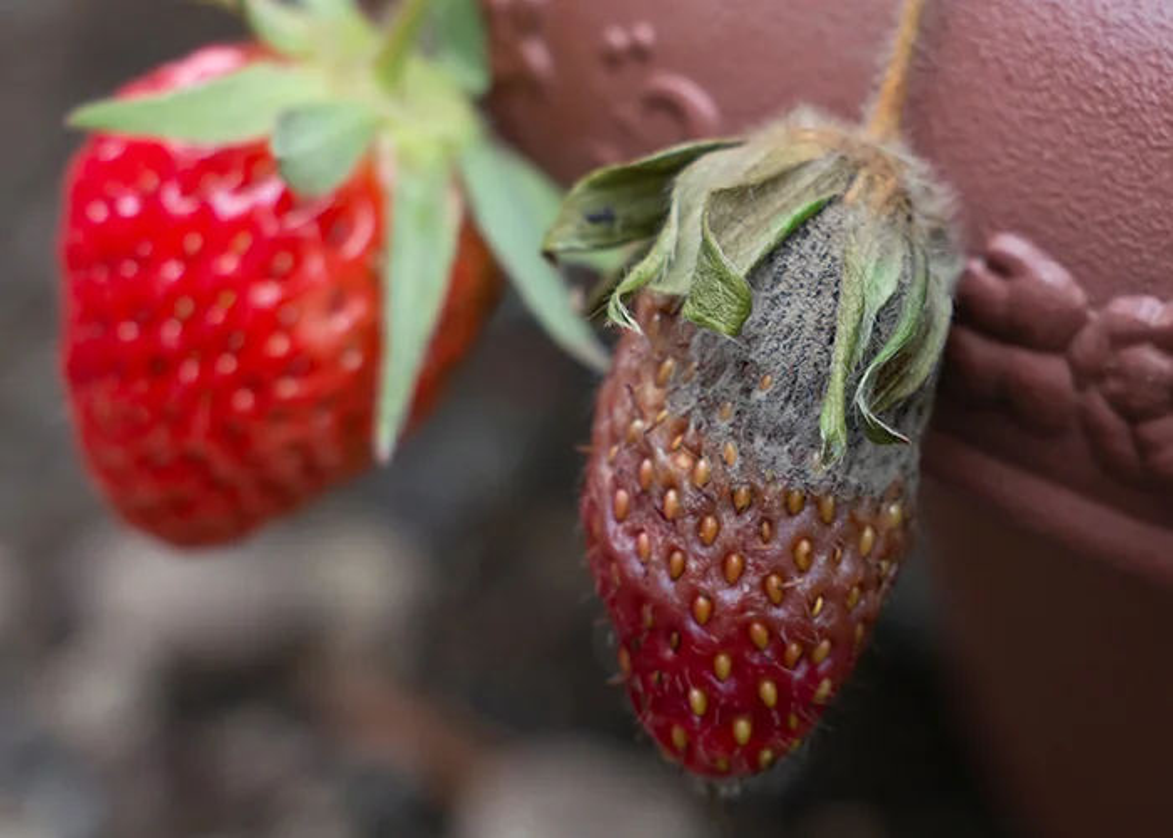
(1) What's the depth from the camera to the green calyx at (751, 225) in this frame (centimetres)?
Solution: 13.3 cm
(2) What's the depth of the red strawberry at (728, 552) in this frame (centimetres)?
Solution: 13.2 cm
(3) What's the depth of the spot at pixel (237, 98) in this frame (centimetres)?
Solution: 16.8 cm
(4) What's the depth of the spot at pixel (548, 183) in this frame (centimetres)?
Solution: 17.2 cm
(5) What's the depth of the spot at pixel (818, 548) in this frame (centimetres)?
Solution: 13.3 cm
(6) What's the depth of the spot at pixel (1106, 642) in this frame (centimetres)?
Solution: 17.6 cm
